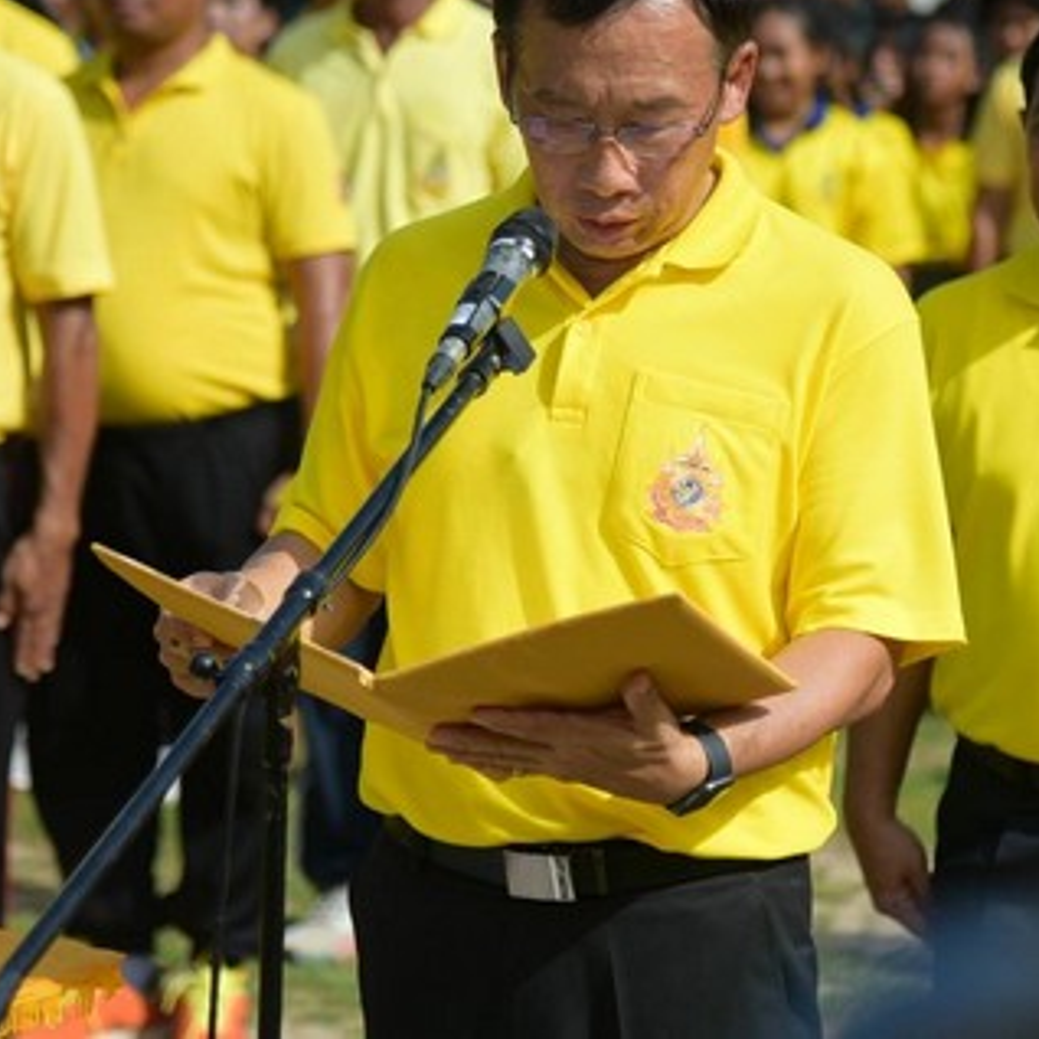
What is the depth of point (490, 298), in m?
6.359
